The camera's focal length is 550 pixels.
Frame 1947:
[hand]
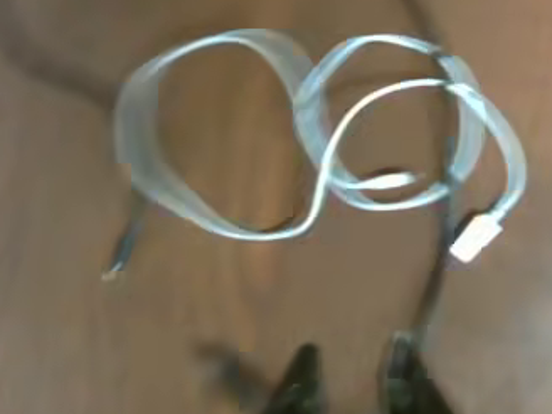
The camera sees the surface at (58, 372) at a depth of 41.2 cm.
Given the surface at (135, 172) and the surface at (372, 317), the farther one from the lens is the surface at (135, 172).
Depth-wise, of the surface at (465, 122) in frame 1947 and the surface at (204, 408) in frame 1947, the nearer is the surface at (465, 122) in frame 1947.
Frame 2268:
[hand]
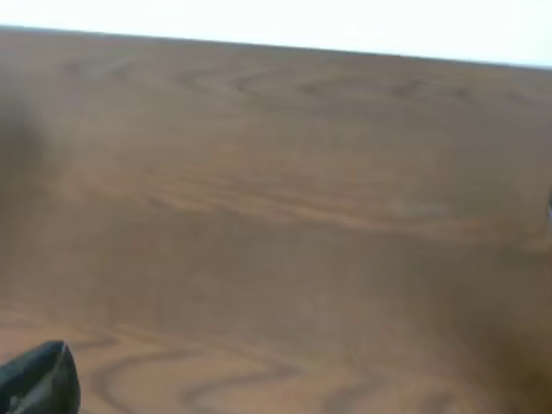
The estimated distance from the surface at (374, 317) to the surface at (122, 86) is 55.3 cm.
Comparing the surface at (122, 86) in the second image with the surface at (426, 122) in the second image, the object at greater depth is the surface at (122, 86) in the second image.
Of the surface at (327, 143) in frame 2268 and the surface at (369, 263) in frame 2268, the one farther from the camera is the surface at (327, 143) in frame 2268.
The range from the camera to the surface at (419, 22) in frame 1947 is 32.8 cm.
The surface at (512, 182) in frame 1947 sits 30.5 cm from the camera.
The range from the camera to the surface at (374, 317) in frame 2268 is 57.9 cm.
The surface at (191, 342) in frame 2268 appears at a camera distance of 59.3 cm.
